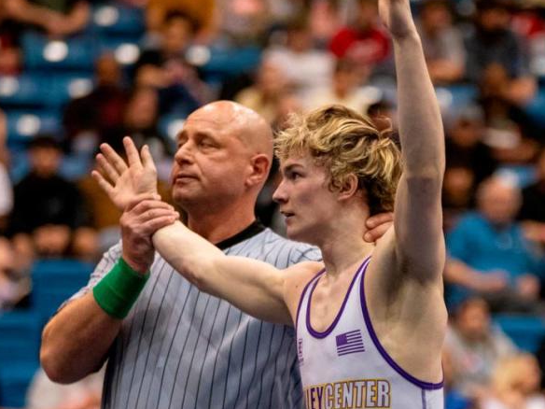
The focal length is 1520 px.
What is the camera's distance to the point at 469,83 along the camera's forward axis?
13.6m

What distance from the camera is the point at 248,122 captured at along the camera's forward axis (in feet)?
16.1

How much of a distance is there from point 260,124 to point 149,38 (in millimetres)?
8828

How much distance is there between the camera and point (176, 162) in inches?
190

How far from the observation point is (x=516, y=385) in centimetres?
945

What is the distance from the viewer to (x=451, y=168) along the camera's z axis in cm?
1158

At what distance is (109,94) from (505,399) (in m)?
4.24

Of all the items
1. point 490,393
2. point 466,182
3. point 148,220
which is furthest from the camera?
point 466,182

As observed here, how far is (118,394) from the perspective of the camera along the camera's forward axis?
4.70 m

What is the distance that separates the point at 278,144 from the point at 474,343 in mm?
5905

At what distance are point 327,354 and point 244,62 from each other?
9.65m

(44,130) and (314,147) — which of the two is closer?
(314,147)

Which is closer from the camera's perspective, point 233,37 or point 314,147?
point 314,147

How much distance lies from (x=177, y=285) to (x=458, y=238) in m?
6.38

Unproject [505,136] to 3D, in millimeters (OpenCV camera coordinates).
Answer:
(1932, -561, 12601)

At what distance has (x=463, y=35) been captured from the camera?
13.9 meters

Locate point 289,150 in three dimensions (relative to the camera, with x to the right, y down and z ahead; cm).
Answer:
(5, -15, 423)

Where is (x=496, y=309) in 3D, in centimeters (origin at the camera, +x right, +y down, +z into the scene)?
(160, 75, 1081)

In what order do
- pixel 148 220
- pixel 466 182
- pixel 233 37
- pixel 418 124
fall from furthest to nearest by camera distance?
pixel 233 37
pixel 466 182
pixel 148 220
pixel 418 124

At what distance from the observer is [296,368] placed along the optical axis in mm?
4681

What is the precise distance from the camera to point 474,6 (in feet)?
47.1

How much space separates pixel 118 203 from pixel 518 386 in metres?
5.37

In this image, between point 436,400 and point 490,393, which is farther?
point 490,393
